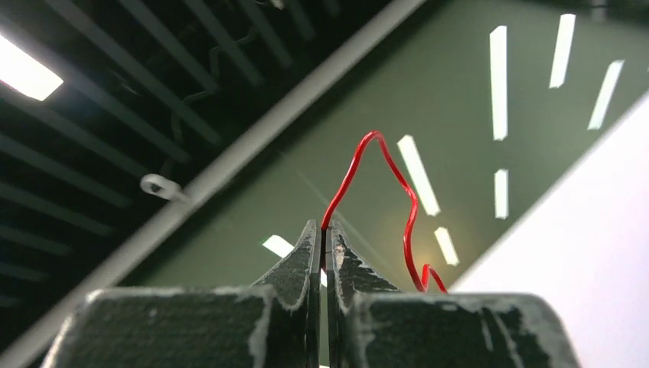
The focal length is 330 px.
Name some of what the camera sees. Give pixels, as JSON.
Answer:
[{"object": "red cable", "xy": [370, 134]}]

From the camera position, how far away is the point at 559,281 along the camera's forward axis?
2.175 feet

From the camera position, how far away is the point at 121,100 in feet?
3.519

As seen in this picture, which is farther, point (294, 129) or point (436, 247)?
point (294, 129)

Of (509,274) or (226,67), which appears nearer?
(509,274)

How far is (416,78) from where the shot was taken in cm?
127.8

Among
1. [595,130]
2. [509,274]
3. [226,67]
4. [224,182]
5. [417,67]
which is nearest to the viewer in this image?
[509,274]

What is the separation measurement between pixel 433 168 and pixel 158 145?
1008 millimetres

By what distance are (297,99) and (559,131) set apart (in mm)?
940

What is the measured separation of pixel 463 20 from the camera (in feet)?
4.314

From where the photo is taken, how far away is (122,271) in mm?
1397

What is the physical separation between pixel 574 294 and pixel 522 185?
385mm

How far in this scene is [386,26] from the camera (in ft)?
4.586

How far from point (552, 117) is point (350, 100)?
27.98 inches

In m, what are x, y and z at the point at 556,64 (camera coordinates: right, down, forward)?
(0.751, -0.401, 1.081)

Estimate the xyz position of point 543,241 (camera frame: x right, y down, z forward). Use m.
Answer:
(0.463, 0.122, 0.709)

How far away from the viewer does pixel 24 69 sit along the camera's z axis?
0.891 meters

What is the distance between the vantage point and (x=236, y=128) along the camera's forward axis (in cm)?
137.4
